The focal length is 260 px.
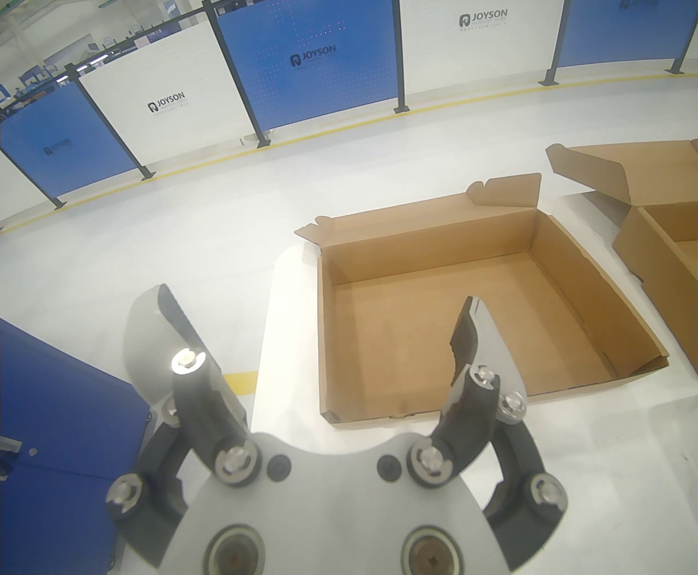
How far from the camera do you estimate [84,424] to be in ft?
2.663

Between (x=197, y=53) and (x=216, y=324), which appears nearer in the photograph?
(x=216, y=324)

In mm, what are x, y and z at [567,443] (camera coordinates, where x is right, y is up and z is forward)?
(220, -150, 234)

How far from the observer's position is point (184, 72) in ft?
7.297

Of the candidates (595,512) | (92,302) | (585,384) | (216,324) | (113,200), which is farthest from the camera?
(113,200)

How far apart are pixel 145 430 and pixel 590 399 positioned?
1.390 meters

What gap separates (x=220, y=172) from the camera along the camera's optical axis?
8.436ft

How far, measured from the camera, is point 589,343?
0.921ft

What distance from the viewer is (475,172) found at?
174.8 centimetres

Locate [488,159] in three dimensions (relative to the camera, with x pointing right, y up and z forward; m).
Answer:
(1.063, 0.911, 1.807)

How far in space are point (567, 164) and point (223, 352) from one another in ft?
4.555

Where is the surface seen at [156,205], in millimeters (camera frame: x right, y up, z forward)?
(-1739, 792, 2422)

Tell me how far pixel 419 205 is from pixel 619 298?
0.394 metres

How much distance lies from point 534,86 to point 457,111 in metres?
0.992

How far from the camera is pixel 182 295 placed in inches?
62.04

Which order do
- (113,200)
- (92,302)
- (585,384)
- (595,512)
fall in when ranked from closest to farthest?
(595,512)
(585,384)
(92,302)
(113,200)

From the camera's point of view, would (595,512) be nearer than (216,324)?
Yes

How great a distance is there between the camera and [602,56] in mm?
2201

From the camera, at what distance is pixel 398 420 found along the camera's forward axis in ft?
0.888

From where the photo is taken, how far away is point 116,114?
2418mm

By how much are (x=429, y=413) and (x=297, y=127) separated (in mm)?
3198

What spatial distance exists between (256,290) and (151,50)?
243.3 cm

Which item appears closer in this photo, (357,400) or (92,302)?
(357,400)
